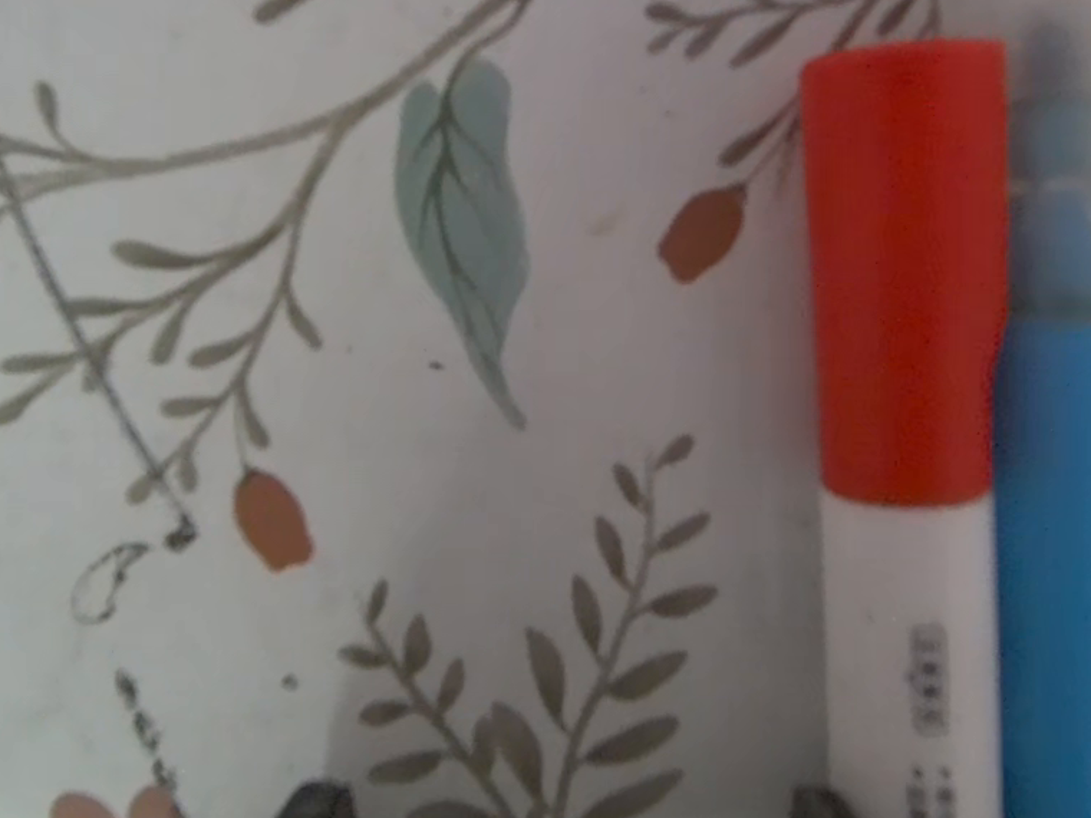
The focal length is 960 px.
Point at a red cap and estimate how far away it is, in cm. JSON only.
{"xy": [899, 111], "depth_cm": 8.3}
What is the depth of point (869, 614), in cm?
8.9
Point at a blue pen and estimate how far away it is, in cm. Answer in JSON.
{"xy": [1061, 528], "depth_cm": 8.8}
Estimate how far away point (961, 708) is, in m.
0.09
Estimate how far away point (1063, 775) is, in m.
0.09
